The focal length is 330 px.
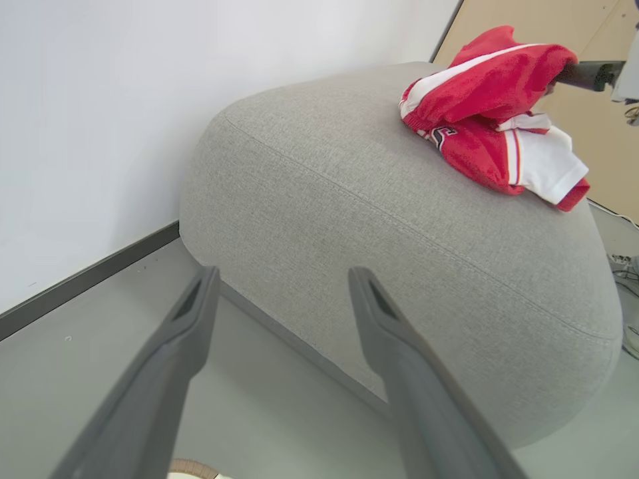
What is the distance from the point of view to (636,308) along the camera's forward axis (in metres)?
1.082

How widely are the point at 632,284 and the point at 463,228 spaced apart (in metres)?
1.265

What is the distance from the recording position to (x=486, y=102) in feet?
1.162

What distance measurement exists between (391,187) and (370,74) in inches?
15.23

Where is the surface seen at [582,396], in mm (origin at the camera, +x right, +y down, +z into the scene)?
(260, 155, 319)

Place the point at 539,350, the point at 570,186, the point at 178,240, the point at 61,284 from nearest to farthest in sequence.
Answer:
the point at 539,350
the point at 570,186
the point at 61,284
the point at 178,240

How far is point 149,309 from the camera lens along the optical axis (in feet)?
1.780

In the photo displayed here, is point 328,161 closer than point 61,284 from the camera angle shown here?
Yes

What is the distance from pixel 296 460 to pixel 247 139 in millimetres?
436

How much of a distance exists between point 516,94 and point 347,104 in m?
0.200

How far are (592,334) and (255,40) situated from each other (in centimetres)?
61.0

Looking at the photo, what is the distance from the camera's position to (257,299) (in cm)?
44.3

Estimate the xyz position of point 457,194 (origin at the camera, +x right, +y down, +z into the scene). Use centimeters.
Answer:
(15.0, -4.8, 36.5)

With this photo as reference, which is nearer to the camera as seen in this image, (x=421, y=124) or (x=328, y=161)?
(x=328, y=161)

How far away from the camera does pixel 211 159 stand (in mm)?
400

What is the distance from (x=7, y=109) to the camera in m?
0.288

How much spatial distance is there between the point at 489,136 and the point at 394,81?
307mm

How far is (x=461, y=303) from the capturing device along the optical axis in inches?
12.77

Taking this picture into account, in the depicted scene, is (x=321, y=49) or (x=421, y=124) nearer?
(x=421, y=124)

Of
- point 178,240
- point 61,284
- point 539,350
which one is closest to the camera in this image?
point 539,350

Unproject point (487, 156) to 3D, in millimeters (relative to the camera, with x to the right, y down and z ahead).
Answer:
(186, -92, 374)

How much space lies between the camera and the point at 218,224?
419 millimetres

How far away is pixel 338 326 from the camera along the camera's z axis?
15.45 inches
